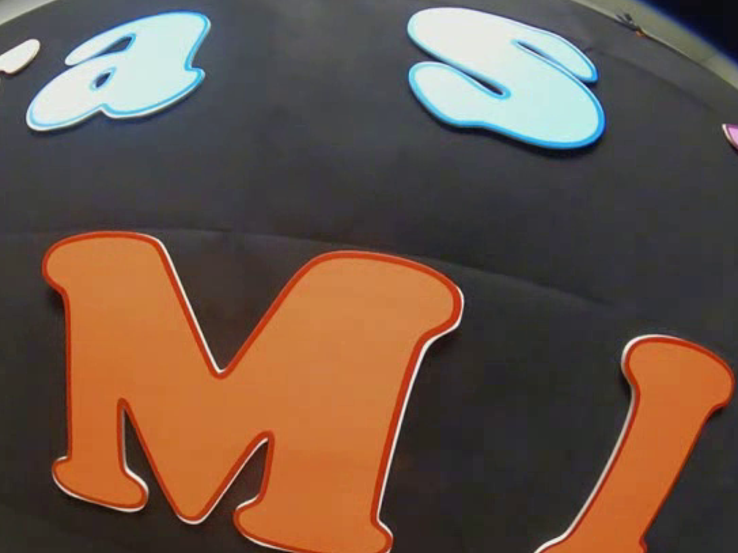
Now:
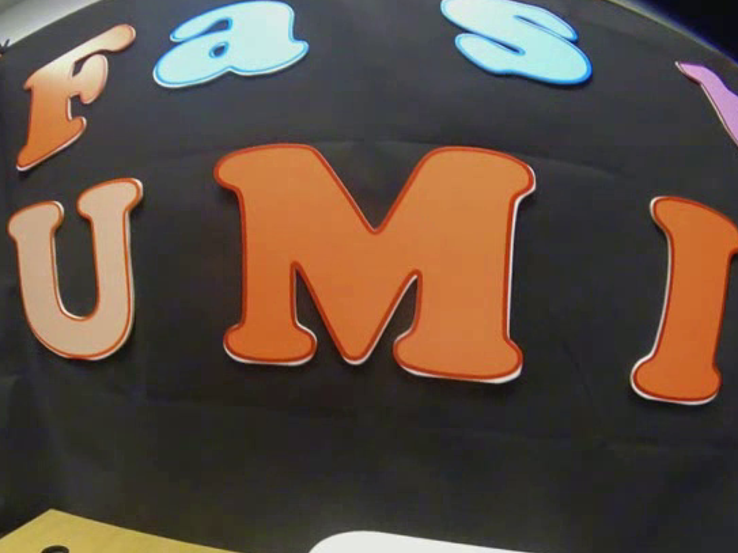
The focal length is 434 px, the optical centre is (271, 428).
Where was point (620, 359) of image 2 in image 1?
[523, 539]
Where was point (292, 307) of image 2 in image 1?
[120, 451]
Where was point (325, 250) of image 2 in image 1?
[157, 390]
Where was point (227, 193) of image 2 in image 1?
[54, 294]
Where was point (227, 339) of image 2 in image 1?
[55, 469]
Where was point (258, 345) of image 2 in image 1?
[87, 483]
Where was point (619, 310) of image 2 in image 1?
[538, 489]
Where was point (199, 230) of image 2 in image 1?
[30, 332]
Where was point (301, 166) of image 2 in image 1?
[139, 267]
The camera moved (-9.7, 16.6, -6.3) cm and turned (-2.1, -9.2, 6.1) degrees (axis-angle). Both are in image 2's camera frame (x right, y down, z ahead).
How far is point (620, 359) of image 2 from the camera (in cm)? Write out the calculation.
Same point in image 1: (523, 539)
Lens distortion: too large to triangulate
Depth by eye ≈ 36.3 cm
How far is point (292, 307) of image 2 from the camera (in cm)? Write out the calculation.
Same point in image 1: (120, 451)
Lens distortion: too large to triangulate
Depth by eye ≈ 45.7 cm
